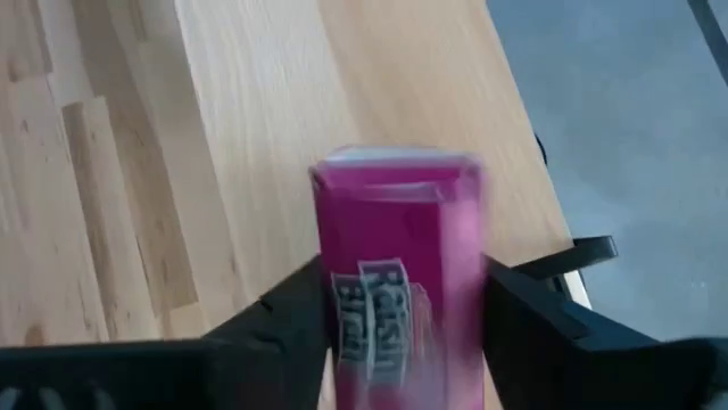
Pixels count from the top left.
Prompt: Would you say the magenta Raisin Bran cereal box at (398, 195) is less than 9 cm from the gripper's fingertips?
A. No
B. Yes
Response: B

